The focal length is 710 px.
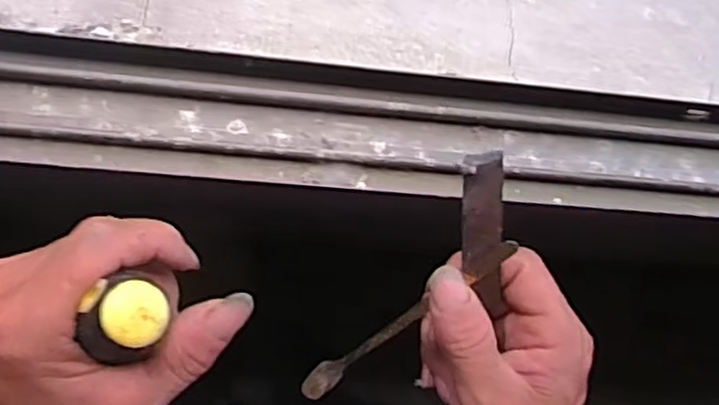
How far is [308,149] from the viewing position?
0.384 m

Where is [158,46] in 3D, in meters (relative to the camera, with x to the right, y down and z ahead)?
(-0.107, -0.083, 0.377)

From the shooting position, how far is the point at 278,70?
39.0 centimetres

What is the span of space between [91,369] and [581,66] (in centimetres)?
32.7

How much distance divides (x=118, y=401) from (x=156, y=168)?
0.467 ft

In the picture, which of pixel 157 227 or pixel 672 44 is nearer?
pixel 157 227

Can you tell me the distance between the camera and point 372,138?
1.314ft

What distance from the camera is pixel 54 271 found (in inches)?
9.93

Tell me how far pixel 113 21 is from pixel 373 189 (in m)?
0.167

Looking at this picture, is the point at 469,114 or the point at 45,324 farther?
the point at 469,114

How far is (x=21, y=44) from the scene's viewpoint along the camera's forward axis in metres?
0.358

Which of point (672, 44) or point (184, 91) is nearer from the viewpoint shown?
point (184, 91)

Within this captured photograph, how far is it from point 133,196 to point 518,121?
0.586 meters

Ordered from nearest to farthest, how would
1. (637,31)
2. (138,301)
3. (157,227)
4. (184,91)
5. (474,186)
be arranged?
(138,301) < (157,227) < (474,186) < (184,91) < (637,31)

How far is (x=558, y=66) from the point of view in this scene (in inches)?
17.13

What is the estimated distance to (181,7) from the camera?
393 millimetres

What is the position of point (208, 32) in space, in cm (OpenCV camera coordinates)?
(-8.4, -9.4, 39.4)

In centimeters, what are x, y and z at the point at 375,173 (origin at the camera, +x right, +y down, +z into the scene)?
(0.9, -1.6, 39.5)

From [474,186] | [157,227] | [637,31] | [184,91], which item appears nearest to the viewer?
[157,227]

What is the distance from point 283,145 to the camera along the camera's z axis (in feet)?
1.261

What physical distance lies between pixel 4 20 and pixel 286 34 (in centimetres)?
14.7

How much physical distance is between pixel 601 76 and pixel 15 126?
0.335 metres

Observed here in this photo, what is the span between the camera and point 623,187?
0.425 m
